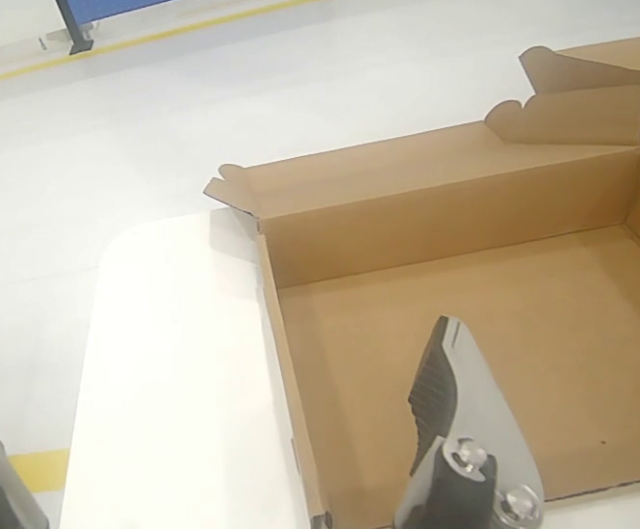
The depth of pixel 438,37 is two thousand three hundred fourteen millimetres.
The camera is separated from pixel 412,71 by two thousand one hundred nineteen millimetres.
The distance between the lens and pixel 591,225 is four hundred forty-nine millimetres.
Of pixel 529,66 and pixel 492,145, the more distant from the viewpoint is pixel 529,66.
